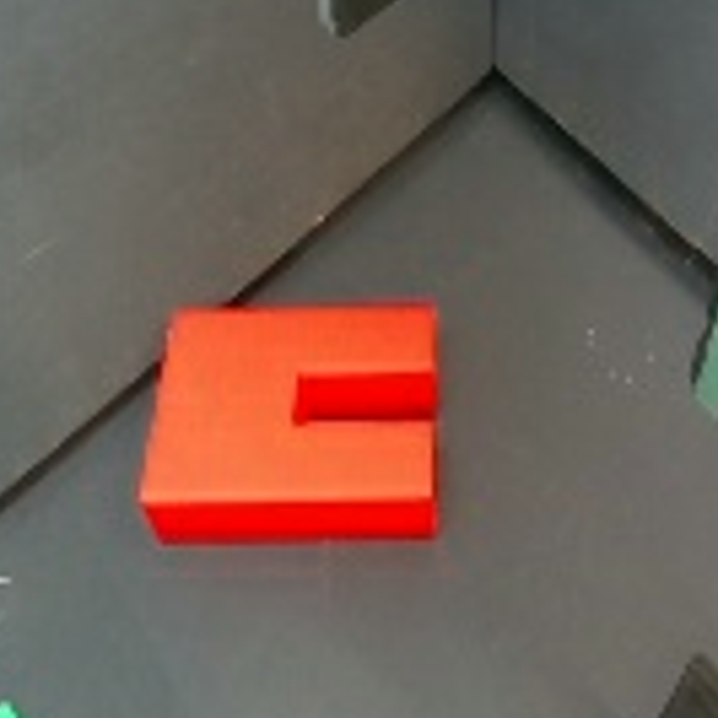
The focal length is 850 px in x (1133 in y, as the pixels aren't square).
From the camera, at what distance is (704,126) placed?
336mm

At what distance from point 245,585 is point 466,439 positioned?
0.295 ft

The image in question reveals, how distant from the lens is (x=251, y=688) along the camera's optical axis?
0.957 feet

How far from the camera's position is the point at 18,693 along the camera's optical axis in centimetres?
30.1

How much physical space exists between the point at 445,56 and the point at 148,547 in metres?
0.206

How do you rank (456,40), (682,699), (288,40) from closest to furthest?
(682,699) → (288,40) → (456,40)

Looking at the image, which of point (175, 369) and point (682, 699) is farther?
point (175, 369)

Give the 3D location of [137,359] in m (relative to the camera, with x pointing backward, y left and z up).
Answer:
(-0.342, 0.084, 0.000)

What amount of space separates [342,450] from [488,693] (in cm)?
7.9

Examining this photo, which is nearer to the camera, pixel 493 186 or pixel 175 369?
pixel 175 369

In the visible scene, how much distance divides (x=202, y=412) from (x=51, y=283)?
6.9 cm

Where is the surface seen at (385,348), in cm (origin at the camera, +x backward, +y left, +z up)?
(-31.8, -1.1, 0.3)

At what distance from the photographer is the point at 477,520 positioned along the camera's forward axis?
1.010ft

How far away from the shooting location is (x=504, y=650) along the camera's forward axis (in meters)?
0.285

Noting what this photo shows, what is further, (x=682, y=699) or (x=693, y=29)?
(x=693, y=29)

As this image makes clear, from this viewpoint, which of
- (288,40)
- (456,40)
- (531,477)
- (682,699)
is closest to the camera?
(682,699)

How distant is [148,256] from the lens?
34.2 cm

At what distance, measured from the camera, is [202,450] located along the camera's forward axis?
0.308 meters

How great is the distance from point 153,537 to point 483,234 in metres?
0.162

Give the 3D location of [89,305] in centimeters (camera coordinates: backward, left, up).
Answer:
(-33.5, 10.0, 1.6)

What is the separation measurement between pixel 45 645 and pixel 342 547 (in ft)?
0.339

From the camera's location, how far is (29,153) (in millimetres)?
323

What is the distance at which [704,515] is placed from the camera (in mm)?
297
